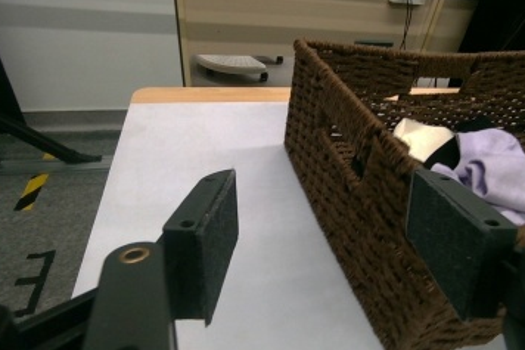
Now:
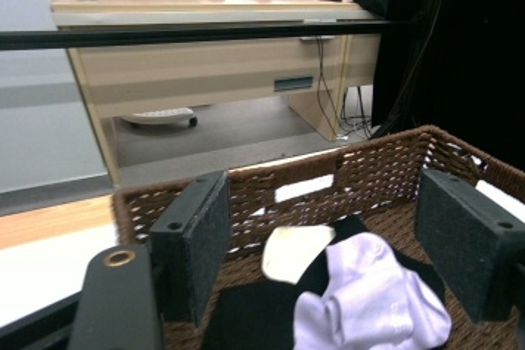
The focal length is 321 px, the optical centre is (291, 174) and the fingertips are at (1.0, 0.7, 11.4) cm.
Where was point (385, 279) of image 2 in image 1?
[520, 162]
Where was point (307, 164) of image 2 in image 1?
[448, 59]
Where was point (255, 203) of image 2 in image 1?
[394, 87]
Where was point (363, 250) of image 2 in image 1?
[495, 139]
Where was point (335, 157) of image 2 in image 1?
[473, 59]
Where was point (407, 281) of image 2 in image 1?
out of view
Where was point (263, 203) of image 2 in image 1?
[400, 88]
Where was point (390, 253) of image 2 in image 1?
[520, 148]
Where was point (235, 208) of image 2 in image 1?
[376, 87]
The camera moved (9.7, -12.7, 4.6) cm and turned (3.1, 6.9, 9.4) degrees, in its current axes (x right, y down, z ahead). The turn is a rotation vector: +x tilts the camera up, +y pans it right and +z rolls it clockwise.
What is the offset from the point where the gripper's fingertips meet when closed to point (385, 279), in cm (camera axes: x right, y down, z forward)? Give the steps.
Same point in image 1: (520, 162)
Lens distortion: small
Without the rotation = (520, 162) rotated by (-3.1, -6.9, -9.4) degrees = (462, 148)
Parallax in y = 148 - 279 = -131 px
Pixels from centre = 148 - 174 = -26 px
Depth = (focal length * move down - pixels from centre * move ahead) / parallax = (321 * (-12.7) - (-26) * 4.6) / (-131) = (-4076.7 - (-119.6)) / (-131) = -3957.1 / (-131) = 30.2 cm
Right of the camera = (x - centre x) * depth / focal length = (385 - 291) * 30.2 / 321 = 8.8 cm
Down from the camera = (y - centre y) * depth / focal length = (279 - 174) * 30.2 / 321 = 9.9 cm
From the fingertips = (right, down, depth) - fingertips = (8.8, 9.9, 30.2) - (1.0, 0.7, 11.4) = (7.8, 9.2, 18.8) cm
Between the fingers? no
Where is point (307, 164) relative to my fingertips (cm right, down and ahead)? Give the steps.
Same point in image 1: (448, 59)
Lens distortion: small
Without the rotation = (448, 59) rotated by (-3.1, -6.9, -9.4) degrees = (383, 64)
Parallax in y = 64 - 164 = -100 px
Pixels from centre = 64 - 174 = -110 px
Depth = (focal length * move down - pixels from centre * move ahead) / parallax = (321 * (-12.7) - (-110) * 4.6) / (-100) = (-4076.7 - (-506)) / (-100) = -3570.7 / (-100) = 35.7 cm
Right of the camera = (x - centre x) * depth / focal length = (307 - 291) * 35.7 / 321 = 1.8 cm
Down from the camera = (y - centre y) * depth / focal length = (164 - 174) * 35.7 / 321 = -1.1 cm
From the fingertips = (right, down, depth) - fingertips = (1.8, -1.1, 35.7) - (1.0, 0.7, 11.4) = (0.8, -1.8, 24.3) cm
Between the fingers? no
